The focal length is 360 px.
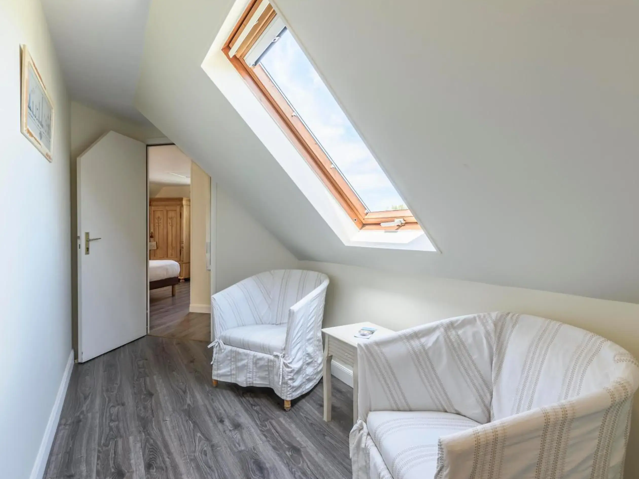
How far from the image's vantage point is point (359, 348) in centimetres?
153

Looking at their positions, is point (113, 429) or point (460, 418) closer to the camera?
point (460, 418)

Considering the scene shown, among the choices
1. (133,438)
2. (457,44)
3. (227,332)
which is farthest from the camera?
(227,332)

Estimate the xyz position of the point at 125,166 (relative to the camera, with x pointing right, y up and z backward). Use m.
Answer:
(-1.87, 0.70, -3.42)

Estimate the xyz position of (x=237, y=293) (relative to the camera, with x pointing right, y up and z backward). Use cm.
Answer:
(-67, -44, -291)

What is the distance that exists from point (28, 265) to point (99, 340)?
6.17ft

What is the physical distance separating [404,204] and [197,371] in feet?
6.99

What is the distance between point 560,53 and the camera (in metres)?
0.81

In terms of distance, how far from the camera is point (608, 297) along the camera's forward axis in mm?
1315

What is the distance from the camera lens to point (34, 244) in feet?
5.57

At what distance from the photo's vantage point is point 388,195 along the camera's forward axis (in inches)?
82.7

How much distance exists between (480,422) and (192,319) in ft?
12.6

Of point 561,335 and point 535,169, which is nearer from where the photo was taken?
point 535,169

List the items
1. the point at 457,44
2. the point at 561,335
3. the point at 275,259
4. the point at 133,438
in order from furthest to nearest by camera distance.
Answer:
the point at 275,259
the point at 133,438
the point at 561,335
the point at 457,44

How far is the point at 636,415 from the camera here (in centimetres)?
126

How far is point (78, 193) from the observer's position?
9.58ft

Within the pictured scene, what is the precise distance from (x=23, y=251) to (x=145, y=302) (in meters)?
2.41

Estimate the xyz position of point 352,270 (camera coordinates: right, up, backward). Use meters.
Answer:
(0.24, -0.24, -2.76)

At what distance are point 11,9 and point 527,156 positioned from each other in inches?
73.7

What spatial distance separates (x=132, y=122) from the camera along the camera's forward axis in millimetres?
3678

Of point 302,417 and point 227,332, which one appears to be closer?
point 302,417

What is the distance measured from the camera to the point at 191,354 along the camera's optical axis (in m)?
3.28

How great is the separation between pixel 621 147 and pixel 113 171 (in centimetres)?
357
